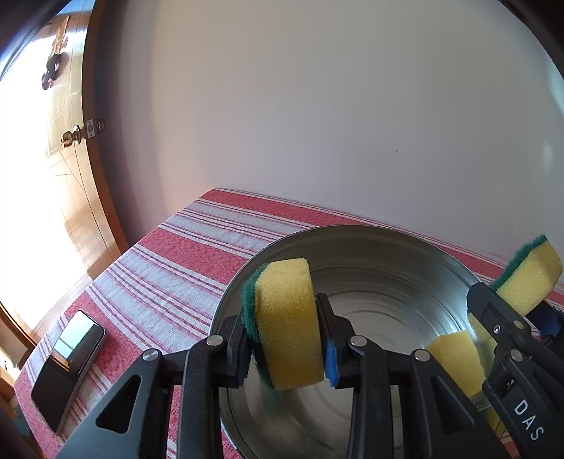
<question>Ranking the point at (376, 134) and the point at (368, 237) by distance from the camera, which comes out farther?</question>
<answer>the point at (376, 134)</answer>
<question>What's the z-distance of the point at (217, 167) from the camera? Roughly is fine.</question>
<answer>approximately 455 millimetres</answer>
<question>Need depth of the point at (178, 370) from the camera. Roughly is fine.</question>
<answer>approximately 65 millimetres</answer>
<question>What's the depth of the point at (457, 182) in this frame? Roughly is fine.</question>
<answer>approximately 267 millimetres</answer>
